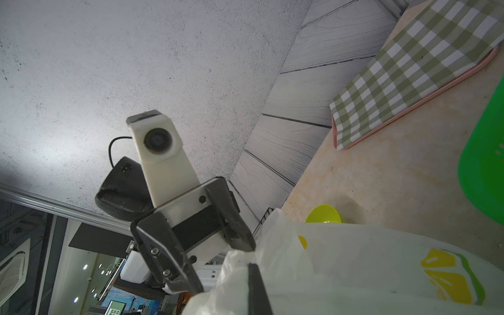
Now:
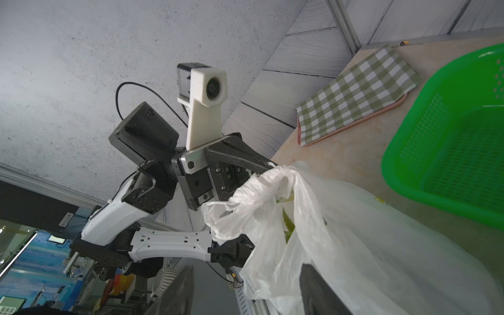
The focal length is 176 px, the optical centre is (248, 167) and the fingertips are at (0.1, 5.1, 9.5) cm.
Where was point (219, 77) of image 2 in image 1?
[162, 127]
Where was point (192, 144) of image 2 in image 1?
[157, 202]
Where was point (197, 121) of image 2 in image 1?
[154, 178]
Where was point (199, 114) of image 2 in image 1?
[155, 170]
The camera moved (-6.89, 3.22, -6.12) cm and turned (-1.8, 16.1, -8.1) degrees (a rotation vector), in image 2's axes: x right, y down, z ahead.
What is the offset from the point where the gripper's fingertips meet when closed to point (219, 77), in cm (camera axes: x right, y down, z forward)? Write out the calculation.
In image 1: (162, 127)
Lens distortion: small
Corrected for the turn = (162, 127) rotated by (1.8, -16.1, 8.1) degrees = (97, 94)
Shift in x = 97 - 219 = -122 px
Pixels from centre = 97 - 248 = -151 px
Depth = (focal length · move right - pixels from centre · move ahead) / shift = (176 · (-6.89) - (-151) · (-6.12)) / (-122) = (-1212.64 - 924.12) / (-122) = -2136.76 / (-122) = 17.5 cm
Right of the camera ≈ -2.9 cm
Down from the camera ≈ -8.3 cm
From the fingertips = (right, down, depth) - fingertips = (-2.9, -8.3, 17.5) - (0.1, 5.1, 9.5) = (-3.0, -13.4, 8.0) cm
Between the fingers? no
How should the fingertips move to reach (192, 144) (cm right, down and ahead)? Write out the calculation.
In image 1: (157, 202)
Lens distortion: small
Corrected for the turn = (157, 202) rotated by (1.8, -16.1, 8.1) degrees = (77, 183)
Shift in x = 77 - 192 = -115 px
Pixels from centre = 77 - 248 = -171 px
Depth = (focal length · move right - pixels from centre · move ahead) / shift = (176 · (-6.89) - (-171) · (-6.12)) / (-115) = (-1212.64 - 1046.52) / (-115) = -2259.16 / (-115) = 19.6 cm
Right of the camera ≈ -6.3 cm
Down from the camera ≈ -2.4 cm
From the fingertips = (right, down, depth) - fingertips = (-6.3, -2.4, 19.6) - (0.1, 5.1, 9.5) = (-6.4, -7.5, 10.1) cm
Between the fingers? no
